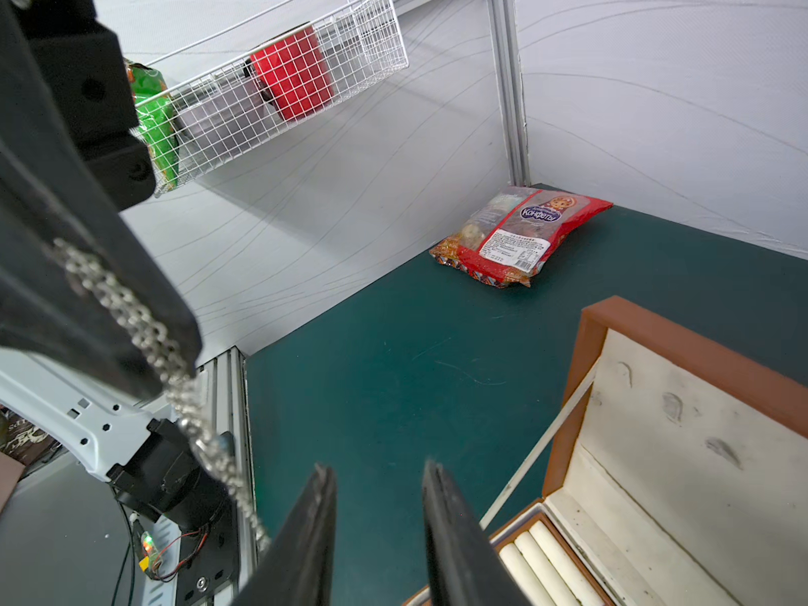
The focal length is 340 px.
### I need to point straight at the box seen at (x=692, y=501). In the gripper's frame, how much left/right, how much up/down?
right: 17.3 centimetres, down: 9.0 centimetres

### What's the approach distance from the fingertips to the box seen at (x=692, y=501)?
5.8 centimetres

